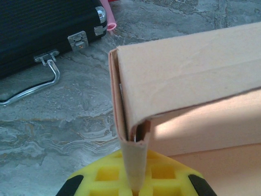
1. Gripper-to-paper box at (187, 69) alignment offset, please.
Approximately 0.023 metres to the right and 0.053 metres up.
